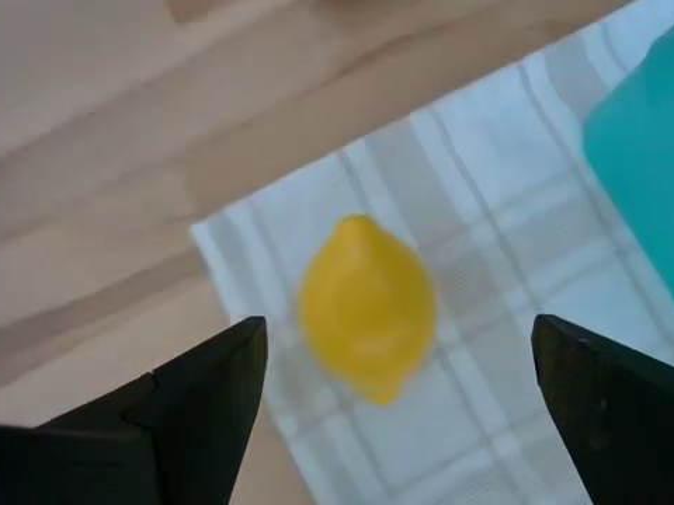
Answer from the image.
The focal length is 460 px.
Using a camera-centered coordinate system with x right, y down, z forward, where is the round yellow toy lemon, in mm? (5, 11, 128)
